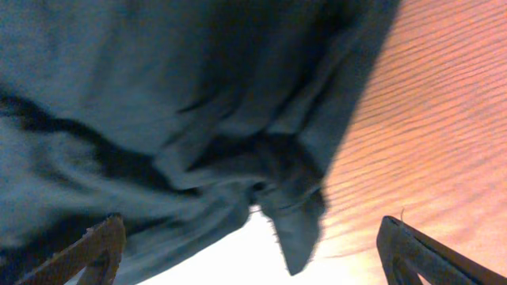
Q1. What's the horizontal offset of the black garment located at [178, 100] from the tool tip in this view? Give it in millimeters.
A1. 51 millimeters to the left.

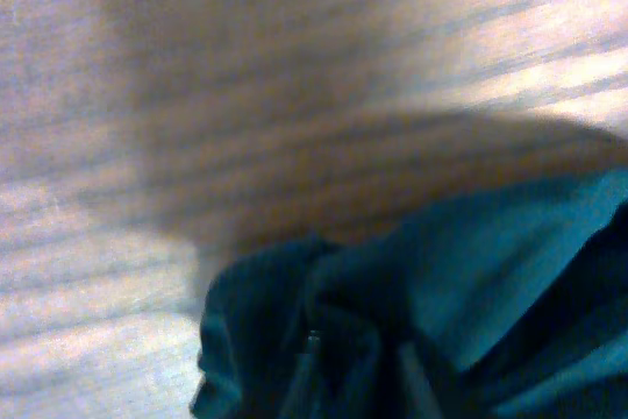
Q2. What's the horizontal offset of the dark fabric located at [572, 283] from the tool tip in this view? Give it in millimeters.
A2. 64 millimeters to the right.

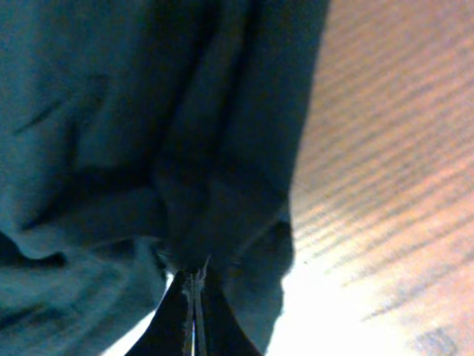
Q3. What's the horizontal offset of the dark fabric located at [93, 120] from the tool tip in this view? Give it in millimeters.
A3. 41 millimeters to the left.

